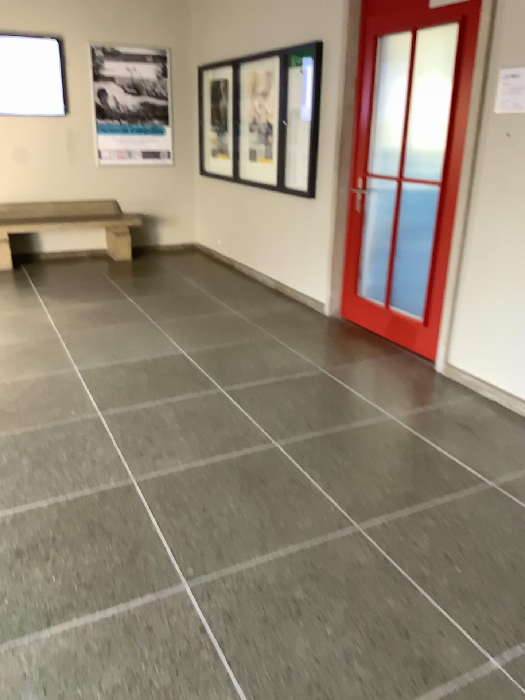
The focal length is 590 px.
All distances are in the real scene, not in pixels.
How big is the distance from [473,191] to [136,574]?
8.48ft

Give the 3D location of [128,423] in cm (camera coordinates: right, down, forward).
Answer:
(-69, 39, 299)

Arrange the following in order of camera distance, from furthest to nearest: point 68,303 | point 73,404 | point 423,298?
point 68,303 > point 423,298 > point 73,404

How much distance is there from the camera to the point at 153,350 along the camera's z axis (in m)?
3.96

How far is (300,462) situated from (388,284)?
1.87m

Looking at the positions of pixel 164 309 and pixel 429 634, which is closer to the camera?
pixel 429 634

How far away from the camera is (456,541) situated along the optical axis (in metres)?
2.17

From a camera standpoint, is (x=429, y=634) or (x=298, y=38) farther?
(x=298, y=38)

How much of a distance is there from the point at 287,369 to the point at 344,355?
1.52 feet

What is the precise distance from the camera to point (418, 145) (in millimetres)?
3635

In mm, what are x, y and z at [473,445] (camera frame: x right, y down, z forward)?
(1008, 470, 2832)

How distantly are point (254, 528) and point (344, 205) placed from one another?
2824mm

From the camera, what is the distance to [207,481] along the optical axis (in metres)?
2.52

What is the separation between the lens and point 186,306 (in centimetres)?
491

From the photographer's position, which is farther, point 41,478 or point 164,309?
point 164,309

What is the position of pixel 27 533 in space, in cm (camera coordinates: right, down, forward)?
(-88, 69, 219)

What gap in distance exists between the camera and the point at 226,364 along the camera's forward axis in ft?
12.4

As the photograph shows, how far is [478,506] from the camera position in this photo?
238 cm

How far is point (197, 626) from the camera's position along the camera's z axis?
5.87 ft

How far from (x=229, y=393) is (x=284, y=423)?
46 centimetres

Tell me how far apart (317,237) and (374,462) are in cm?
247

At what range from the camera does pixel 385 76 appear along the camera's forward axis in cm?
385

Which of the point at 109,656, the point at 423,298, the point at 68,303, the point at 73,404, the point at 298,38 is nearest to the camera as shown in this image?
the point at 109,656
